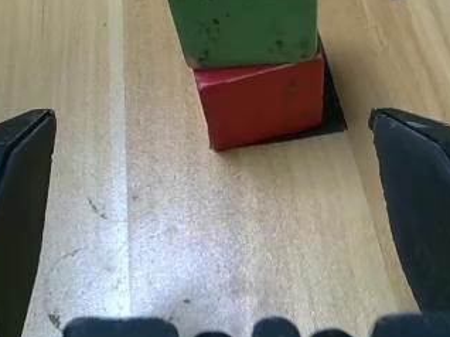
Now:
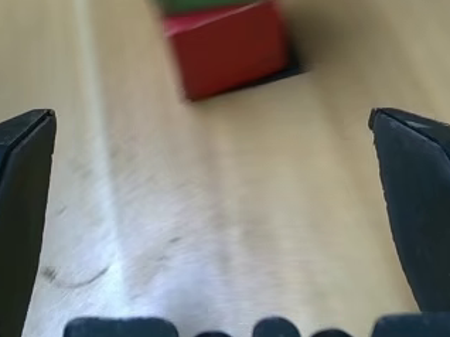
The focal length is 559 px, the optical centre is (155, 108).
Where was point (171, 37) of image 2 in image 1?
[201, 89]
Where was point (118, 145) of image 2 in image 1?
[138, 187]
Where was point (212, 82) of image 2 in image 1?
[242, 134]
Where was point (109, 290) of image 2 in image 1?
out of view
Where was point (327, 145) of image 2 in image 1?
[357, 216]
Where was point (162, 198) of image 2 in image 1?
[177, 252]
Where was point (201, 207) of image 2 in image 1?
[217, 267]
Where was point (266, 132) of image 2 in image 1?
[294, 193]
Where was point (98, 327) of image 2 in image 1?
on the gripper
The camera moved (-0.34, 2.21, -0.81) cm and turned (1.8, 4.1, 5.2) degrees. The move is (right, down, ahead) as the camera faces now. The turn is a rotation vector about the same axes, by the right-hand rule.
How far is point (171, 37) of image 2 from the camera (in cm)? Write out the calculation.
Match in image 1: (201, 89)
Lens distortion: small
With the camera's turn undone = (201, 89) rotated by (-1.8, -4.1, -5.2) degrees = (160, 104)
Disparity in y = 104 - 37 = 67 px
Pixels from centre = 104 - 108 = -4 px
Depth = (focal length · move down - pixels from centre · move ahead) / disparity = (559 · 2.21 - (-4) · (-0.81)) / 67 = (1235.39 - 3.24) / 67 = 1232.15 / 67 = 18.4 cm
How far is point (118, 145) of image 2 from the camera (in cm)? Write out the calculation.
Match in image 1: (138, 187)
Lens distortion: small
With the camera's turn undone = (138, 187) rotated by (-1.8, -4.1, -5.2) degrees = (106, 208)
Disparity in y = 208 - 145 = 63 px
Pixels from centre = 208 - 108 = 100 px
Depth = (focal length · move down - pixels from centre · move ahead) / disparity = (559 · 2.21 - 100 · (-0.81)) / 63 = (1235.39 - (-81)) / 63 = 1316.39 / 63 = 20.9 cm
